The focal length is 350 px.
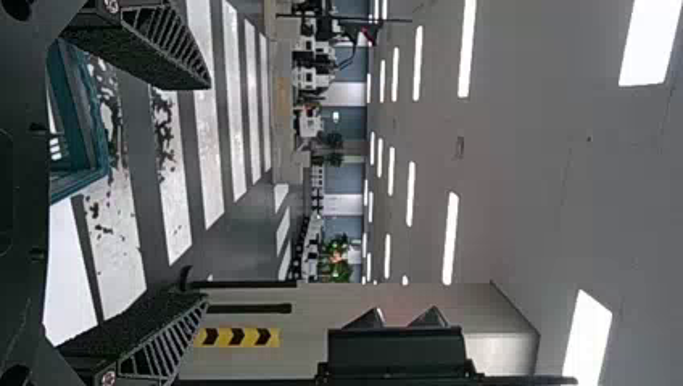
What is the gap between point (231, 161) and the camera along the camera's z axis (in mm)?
3994

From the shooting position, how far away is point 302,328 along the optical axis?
8.607 ft

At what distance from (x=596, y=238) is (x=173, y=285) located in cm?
280.8

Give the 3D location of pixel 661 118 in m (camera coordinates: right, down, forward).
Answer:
(1.467, -0.337, 1.591)

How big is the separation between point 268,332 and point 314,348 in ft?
1.179

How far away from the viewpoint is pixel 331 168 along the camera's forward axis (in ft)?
49.436

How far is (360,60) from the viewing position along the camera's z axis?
14.288 meters

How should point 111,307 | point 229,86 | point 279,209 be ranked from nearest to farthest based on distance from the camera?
point 111,307 < point 229,86 < point 279,209

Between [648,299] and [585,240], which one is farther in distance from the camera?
[585,240]

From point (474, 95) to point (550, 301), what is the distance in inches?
87.64

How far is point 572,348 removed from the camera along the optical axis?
2.165 meters

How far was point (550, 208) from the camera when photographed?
7.934 feet

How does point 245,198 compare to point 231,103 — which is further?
point 245,198

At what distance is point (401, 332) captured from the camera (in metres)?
1.828

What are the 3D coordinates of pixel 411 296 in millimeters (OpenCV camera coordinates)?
(611, 926, 3056)

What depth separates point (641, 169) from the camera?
168.5cm

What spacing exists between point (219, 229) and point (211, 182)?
546mm

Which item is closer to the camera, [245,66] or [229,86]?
[229,86]

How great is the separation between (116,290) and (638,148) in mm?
2821

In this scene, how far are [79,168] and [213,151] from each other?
315.5 centimetres

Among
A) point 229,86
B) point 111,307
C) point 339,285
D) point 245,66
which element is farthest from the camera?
point 245,66

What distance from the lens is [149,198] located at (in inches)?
88.69

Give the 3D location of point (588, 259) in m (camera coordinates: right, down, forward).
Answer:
(1.454, 0.404, 2.039)
